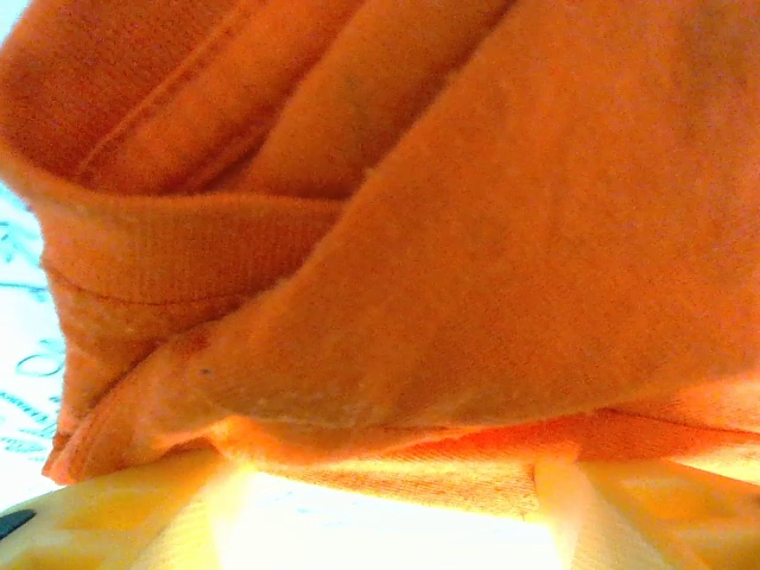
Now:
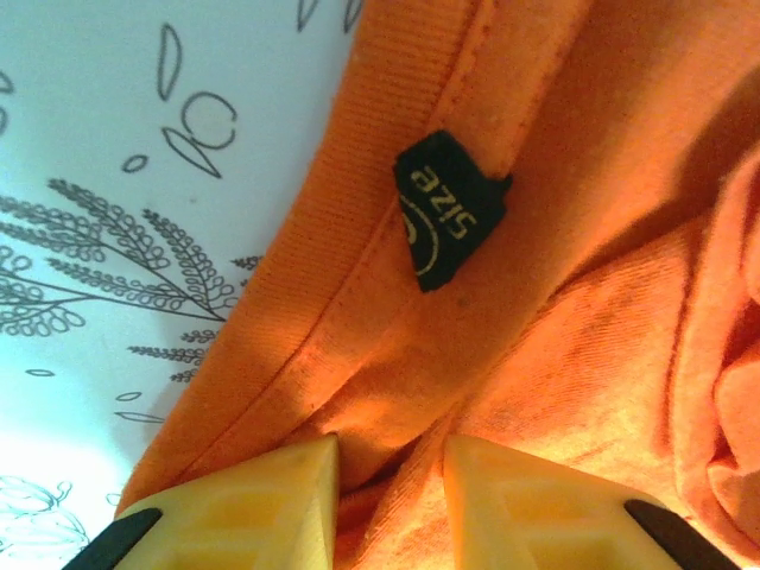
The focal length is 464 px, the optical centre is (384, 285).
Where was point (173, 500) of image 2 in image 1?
on the gripper
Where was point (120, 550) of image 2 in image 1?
on the gripper
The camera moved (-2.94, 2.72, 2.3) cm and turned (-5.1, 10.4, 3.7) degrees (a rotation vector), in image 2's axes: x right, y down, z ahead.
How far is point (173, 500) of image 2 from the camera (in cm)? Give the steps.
Same point in image 1: it moves with the camera, so can't triangulate
Estimated depth ≈ 6.6 cm
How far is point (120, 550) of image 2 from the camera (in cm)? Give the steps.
Same point in image 1: it moves with the camera, so can't triangulate
Estimated depth ≈ 5.5 cm
